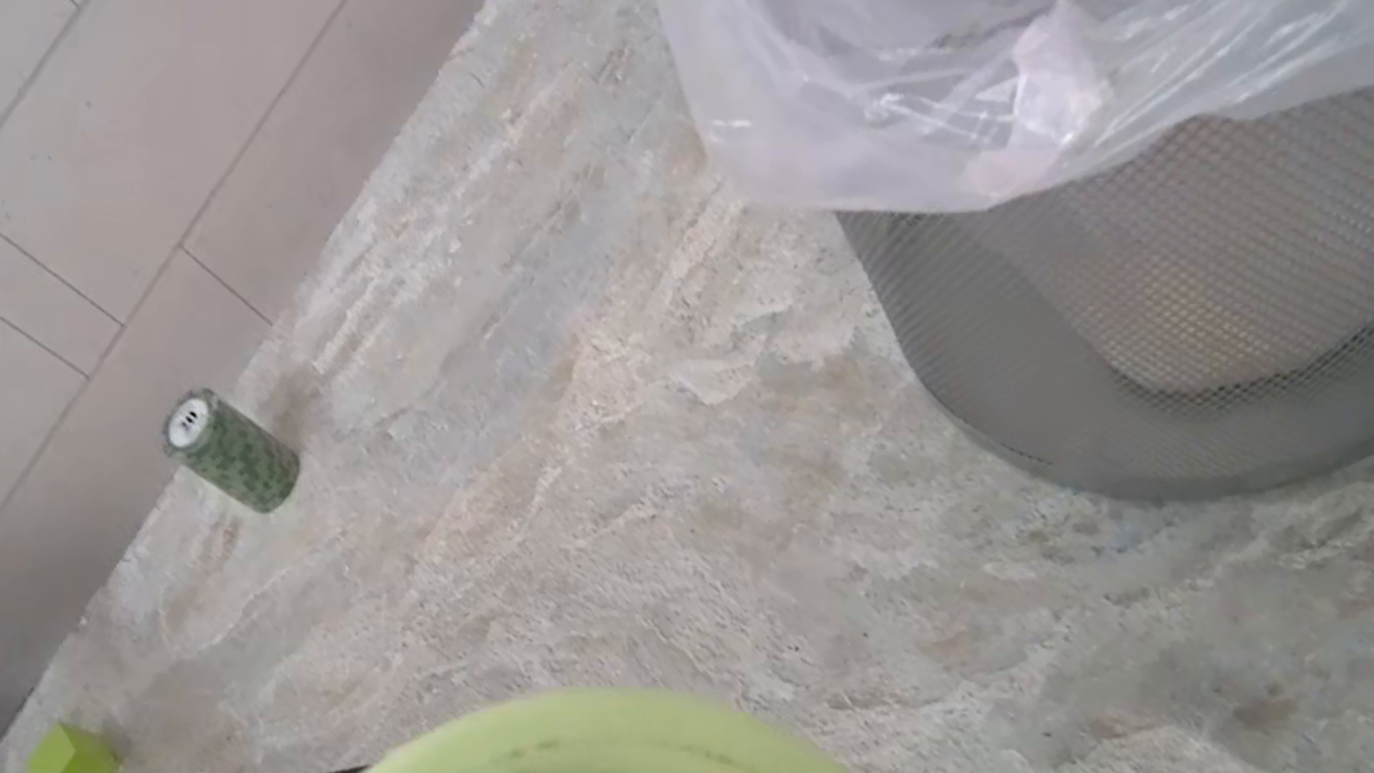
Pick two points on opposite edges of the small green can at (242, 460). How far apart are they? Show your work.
Physical span ≈ 7.4 cm
Endpoints: (173, 411), (288, 492)
Span in the image = √((288 − 173)² + (492 − 411)²) = 141 px
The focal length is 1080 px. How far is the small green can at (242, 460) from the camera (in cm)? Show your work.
Depth = focal length × physical span ÷ span in the image = 1080 × 7.4 ÷ 141 = 56.7 cm
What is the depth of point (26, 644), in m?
0.73
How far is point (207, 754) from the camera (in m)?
0.57
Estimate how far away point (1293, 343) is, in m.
0.34
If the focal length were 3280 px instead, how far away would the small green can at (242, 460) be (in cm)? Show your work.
Depth = focal length × physical span ÷ span in the image = 3280 × 7.4 ÷ 141 = 172.1 cm
